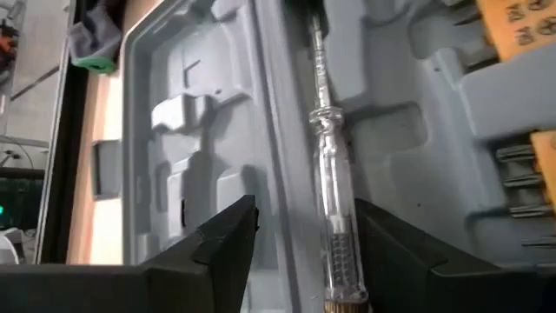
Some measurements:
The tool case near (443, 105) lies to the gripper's right.
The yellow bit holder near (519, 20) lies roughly 8.5 centimetres from the fingertips.
